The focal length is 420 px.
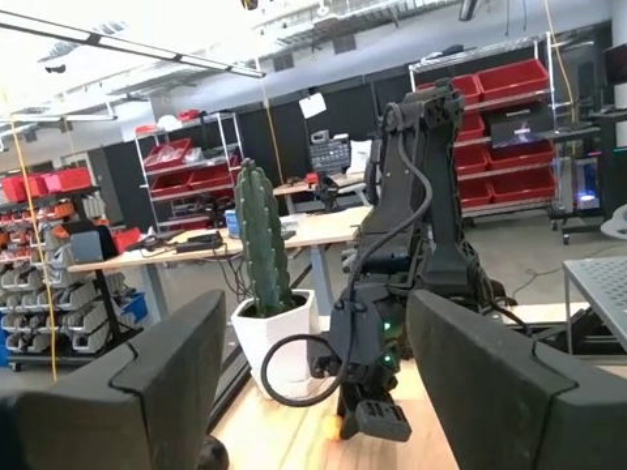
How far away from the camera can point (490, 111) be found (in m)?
4.01

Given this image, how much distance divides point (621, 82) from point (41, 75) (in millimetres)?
5931

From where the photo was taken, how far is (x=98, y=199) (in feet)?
9.38

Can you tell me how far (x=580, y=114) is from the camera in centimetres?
388.4

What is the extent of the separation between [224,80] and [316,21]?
129.7 centimetres

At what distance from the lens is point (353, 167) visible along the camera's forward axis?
440.4 cm

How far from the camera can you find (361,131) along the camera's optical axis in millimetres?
4727

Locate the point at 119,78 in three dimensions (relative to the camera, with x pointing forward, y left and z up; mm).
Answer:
(5014, 2388, 1919)

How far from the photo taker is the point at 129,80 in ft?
16.47

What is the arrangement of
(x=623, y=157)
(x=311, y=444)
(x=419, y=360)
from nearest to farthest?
(x=419, y=360) < (x=311, y=444) < (x=623, y=157)

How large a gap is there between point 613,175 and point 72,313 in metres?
4.20

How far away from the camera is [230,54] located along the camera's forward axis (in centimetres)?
505.7

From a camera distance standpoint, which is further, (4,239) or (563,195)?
(563,195)

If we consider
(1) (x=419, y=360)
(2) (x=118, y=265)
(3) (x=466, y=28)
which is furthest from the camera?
(3) (x=466, y=28)

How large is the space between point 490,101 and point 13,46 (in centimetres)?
479.4

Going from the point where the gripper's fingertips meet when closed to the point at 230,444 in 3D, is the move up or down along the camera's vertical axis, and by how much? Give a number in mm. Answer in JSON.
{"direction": "down", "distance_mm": 272}

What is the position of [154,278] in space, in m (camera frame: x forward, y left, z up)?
(2.889, 1.119, -0.308)

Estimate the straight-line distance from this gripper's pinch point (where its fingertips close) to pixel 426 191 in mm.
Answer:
415

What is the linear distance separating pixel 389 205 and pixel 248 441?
0.38 m

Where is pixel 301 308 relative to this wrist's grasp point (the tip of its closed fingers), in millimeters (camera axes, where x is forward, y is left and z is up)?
(538, 22, -93)

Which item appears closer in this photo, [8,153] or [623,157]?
[623,157]

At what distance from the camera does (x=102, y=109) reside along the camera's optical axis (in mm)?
5114

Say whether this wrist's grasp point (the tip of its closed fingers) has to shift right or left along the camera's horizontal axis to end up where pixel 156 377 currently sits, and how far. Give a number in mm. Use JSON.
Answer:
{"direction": "left", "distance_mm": 25}

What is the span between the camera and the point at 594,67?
393.0 centimetres

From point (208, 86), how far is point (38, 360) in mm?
3646

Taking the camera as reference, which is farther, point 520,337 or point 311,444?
point 311,444

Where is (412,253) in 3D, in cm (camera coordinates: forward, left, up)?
(47.4, -10.7, -2.1)
